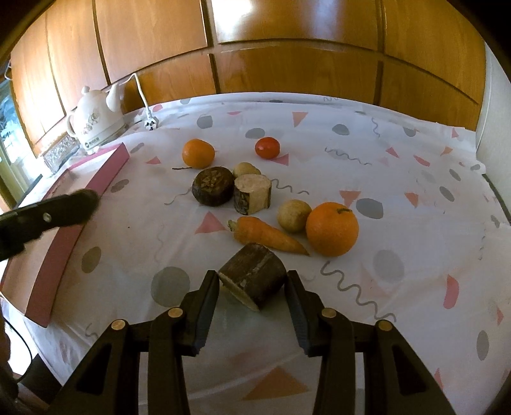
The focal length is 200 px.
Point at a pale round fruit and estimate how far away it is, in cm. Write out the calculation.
Location: (294, 215)
Opposite edges: (286, 231), (298, 200)
Size in pixels = √((298 - 286)² + (231 - 200)²) = 33 px
Real size ≈ 2.6 cm
Distance = focal length · real size / size in pixels = 200 · 2.6 / 33 = 15.8 cm
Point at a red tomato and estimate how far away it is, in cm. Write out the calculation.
Location: (267, 147)
Opposite edges: (254, 148), (280, 148)
Size in pixels = 280 - 254 = 26 px
Real size ≈ 3.1 cm
Distance = focal length · real size / size in pixels = 200 · 3.1 / 26 = 23.8 cm
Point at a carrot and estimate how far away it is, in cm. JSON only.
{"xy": [267, 235], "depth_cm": 14.1}
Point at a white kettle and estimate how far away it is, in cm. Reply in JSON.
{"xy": [96, 123], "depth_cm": 33.5}
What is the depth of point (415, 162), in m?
0.22
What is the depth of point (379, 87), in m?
0.30
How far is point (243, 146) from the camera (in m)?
0.26
